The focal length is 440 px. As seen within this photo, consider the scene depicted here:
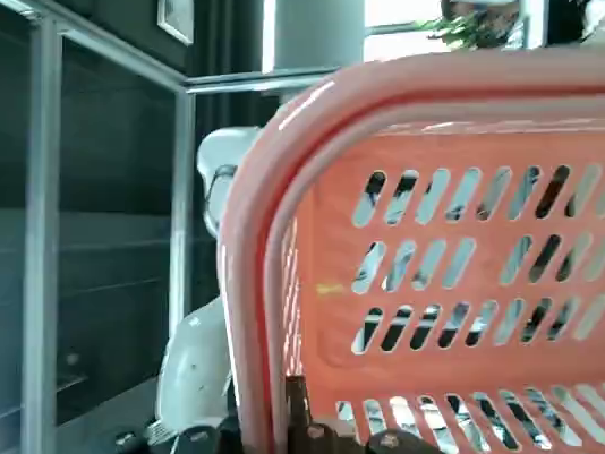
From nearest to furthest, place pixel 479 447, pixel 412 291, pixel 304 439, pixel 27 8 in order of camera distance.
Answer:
pixel 304 439 < pixel 479 447 < pixel 412 291 < pixel 27 8

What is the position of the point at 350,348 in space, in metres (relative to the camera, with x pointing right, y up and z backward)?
(0.029, -0.073, -0.260)

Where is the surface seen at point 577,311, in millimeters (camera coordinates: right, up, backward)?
(162, -50, -254)

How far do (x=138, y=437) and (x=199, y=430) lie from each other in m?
0.014

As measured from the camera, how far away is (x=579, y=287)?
0.819 ft

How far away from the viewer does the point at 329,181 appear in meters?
0.233

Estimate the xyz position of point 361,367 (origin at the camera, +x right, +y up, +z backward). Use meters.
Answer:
(0.036, -0.085, -0.262)

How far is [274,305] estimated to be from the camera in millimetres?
100

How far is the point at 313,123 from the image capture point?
0.288 feet

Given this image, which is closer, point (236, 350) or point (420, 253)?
point (236, 350)

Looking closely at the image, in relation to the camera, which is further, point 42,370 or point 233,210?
point 42,370

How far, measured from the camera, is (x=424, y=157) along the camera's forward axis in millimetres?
230

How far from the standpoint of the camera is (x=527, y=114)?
3.49 inches

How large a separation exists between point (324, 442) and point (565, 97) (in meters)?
0.092

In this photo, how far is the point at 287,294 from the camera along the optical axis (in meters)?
0.182

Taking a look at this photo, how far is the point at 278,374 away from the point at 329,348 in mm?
160

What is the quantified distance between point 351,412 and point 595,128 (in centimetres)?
19.9

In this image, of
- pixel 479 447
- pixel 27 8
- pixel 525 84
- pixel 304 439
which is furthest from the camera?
pixel 27 8

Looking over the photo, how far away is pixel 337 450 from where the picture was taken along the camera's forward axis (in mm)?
100

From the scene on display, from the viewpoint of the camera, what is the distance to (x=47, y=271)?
941mm

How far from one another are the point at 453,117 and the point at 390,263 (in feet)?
0.537

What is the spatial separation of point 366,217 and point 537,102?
0.505 feet

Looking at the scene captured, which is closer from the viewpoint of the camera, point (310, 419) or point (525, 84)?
point (525, 84)
